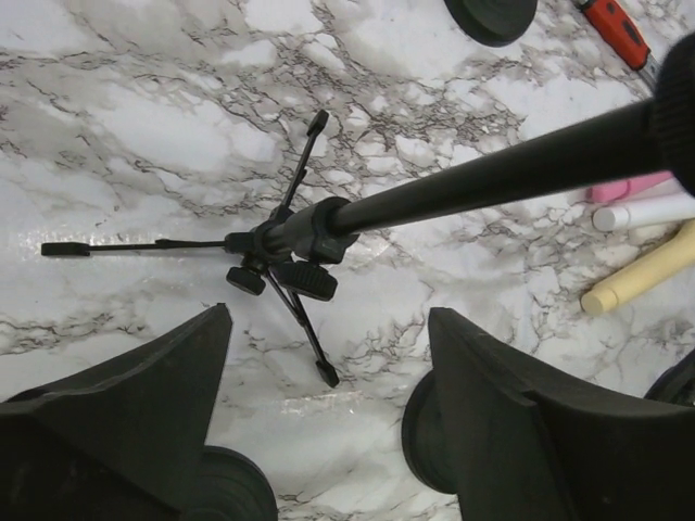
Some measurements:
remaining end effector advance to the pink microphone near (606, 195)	24.9 centimeters.
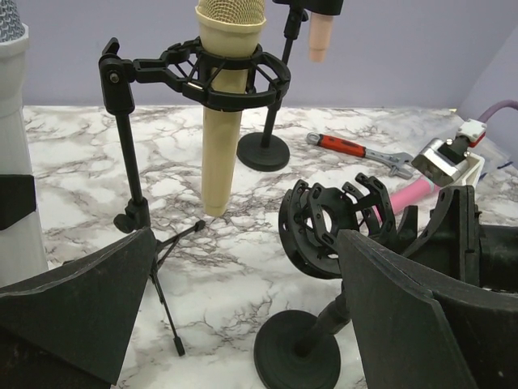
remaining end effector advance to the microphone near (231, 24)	13.8 centimeters.
